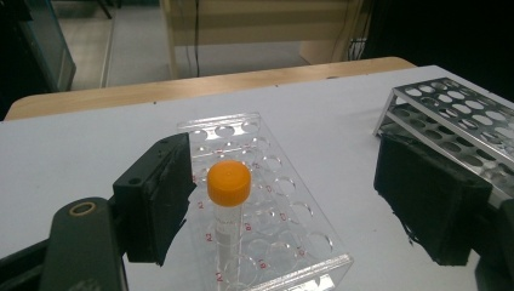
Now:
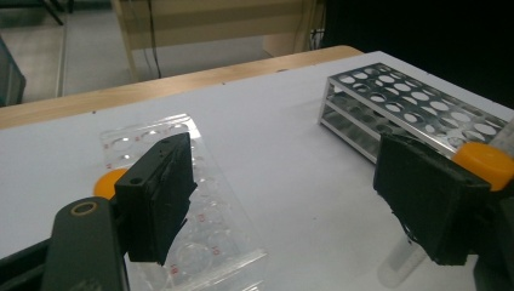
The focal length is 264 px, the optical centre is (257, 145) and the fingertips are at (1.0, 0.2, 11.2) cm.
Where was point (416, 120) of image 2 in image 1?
[494, 140]
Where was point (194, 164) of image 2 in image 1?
[259, 163]
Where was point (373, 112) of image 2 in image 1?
[440, 127]
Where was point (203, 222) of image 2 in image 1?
[285, 221]
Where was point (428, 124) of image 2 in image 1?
[508, 146]
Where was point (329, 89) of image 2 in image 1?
[391, 100]
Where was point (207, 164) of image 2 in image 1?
[282, 163]
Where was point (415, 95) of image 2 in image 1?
[490, 114]
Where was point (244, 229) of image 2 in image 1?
[326, 233]
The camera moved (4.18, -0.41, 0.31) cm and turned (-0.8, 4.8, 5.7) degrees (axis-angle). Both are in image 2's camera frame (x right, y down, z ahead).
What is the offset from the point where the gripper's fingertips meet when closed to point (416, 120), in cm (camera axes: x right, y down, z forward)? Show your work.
Same point in image 1: (494, 140)
Lens distortion: small
With the camera's turn undone = (494, 140) rotated by (0.8, -4.8, -5.7) degrees = (455, 116)
Parallax in x = 455 - 416 = 39 px
Pixels from centre = 455 - 257 = 198 px
Depth = (focal length · move right - pixels from centre · move ahead) / parallax = (264 · 4.18 - 198 · 0.31) / 39 = (1103.52 - 61.38) / 39 = 1042.14 / 39 = 26.7 cm
Right of the camera = (x - centre x) · depth / focal length = (416 - 257) · 26.7 / 264 = 16.1 cm
Down from the camera = (y - centre y) · depth / focal length = (120 - 145) · 26.7 / 264 = -2.5 cm
Offset = (right, down, depth) - fingertips = (16.1, -2.5, 26.7) - (1.0, 0.2, 11.2) = (15.1, -2.7, 15.5) cm
Between the fingers? no
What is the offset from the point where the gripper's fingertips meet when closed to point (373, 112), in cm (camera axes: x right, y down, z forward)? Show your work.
Same point in image 1: (440, 127)
Lens distortion: small
With the camera's turn undone = (440, 127) rotated by (0.8, -4.8, -5.7) degrees = (407, 108)
Parallax in x = 407 - 373 = 34 px
Pixels from centre = 407 - 257 = 150 px
Depth = (focal length · move right - pixels from centre · move ahead) / parallax = (264 · 4.18 - 150 · 0.31) / 34 = (1103.52 - 46.5) / 34 = 1057.02 / 34 = 31.1 cm
Right of the camera ≈ 13.9 cm
Down from the camera ≈ -4.0 cm
Offset = (right, down, depth) - fingertips = (13.9, -4.0, 31.1) - (1.0, 0.2, 11.2) = (12.9, -4.2, 19.9) cm
Between the fingers? no
